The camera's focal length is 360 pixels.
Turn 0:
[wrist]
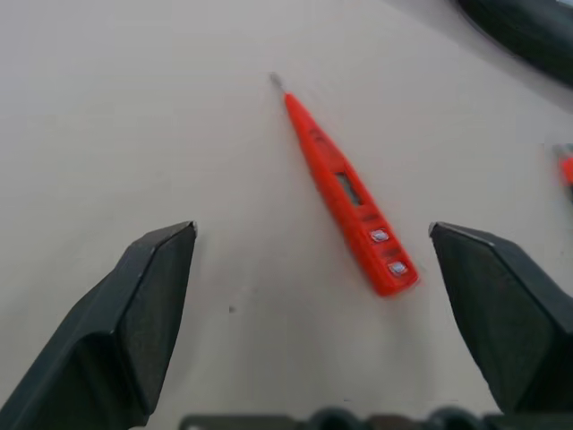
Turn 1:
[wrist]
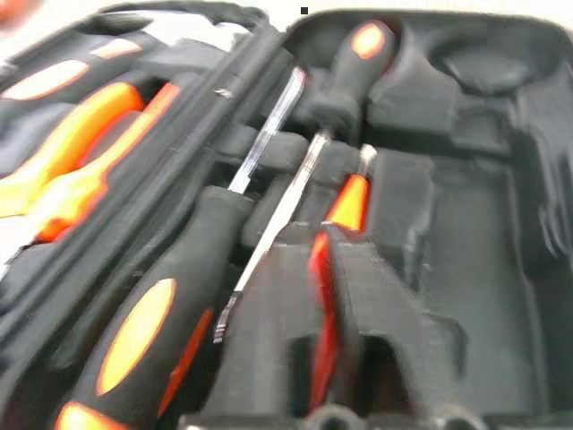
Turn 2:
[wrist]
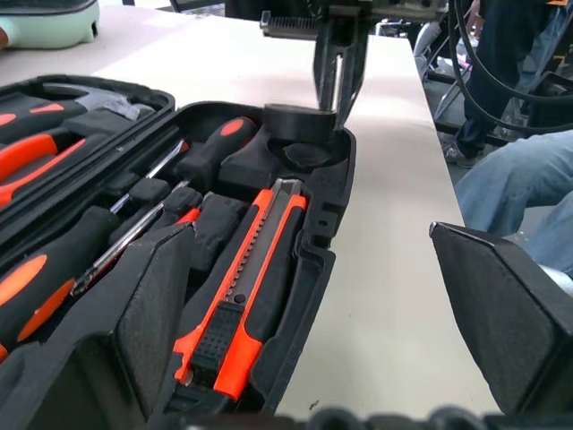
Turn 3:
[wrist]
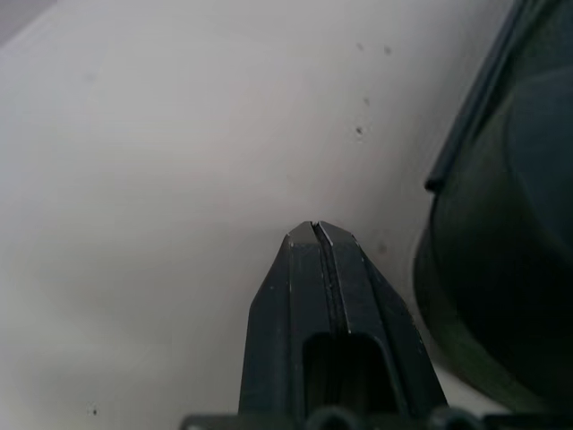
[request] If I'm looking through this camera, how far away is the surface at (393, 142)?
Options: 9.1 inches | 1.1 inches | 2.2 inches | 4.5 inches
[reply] 4.5 inches
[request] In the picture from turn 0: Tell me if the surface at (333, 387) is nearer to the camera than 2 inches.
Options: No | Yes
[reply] No
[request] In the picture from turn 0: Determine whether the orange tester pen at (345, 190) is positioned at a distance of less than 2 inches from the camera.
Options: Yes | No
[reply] No
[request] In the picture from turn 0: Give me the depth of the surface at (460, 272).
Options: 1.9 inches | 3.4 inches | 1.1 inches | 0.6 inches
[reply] 3.4 inches
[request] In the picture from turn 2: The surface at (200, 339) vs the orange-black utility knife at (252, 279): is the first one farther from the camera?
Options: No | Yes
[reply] No
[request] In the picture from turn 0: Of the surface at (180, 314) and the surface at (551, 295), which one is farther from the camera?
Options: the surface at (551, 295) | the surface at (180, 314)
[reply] the surface at (180, 314)
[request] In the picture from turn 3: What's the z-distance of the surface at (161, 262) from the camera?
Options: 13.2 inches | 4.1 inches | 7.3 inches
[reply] 4.1 inches
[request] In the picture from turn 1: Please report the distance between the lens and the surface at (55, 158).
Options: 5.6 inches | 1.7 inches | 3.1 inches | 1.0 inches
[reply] 5.6 inches
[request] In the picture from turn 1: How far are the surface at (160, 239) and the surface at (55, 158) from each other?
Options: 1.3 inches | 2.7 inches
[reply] 2.7 inches
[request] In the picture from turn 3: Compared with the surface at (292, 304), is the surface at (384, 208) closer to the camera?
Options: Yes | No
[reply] No
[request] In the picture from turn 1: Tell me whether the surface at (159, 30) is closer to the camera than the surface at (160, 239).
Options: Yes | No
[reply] No
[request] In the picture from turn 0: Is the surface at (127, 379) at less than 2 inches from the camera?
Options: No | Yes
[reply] No
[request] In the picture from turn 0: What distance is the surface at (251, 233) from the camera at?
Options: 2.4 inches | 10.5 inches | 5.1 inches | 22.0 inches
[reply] 5.1 inches
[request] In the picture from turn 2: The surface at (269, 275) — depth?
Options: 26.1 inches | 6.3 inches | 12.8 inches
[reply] 6.3 inches
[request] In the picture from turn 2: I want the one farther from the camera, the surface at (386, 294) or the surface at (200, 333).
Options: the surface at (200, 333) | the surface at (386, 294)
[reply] the surface at (386, 294)
